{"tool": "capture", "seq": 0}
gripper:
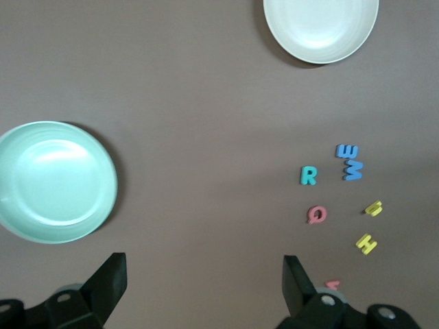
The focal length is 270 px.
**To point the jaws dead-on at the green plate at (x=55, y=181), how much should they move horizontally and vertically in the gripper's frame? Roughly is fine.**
Left 27cm; up 1cm.

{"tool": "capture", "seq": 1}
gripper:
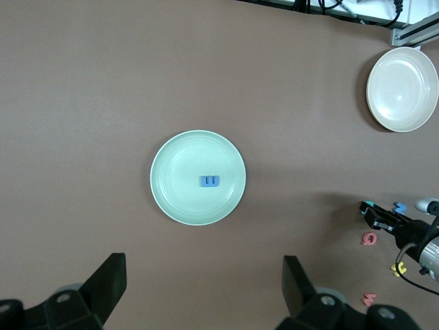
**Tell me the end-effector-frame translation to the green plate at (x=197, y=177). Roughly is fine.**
Left 4cm; up 1cm; forward 41cm.

